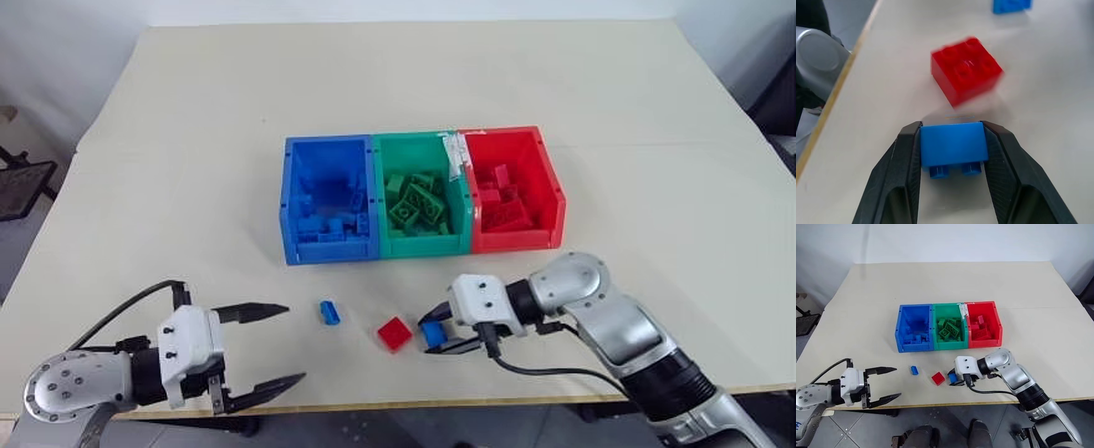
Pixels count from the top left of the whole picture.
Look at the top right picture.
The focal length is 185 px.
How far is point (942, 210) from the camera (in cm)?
9.2
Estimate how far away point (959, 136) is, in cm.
8.6
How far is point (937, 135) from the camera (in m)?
0.086
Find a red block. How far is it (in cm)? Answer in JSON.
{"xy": [966, 70], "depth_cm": 10.5}
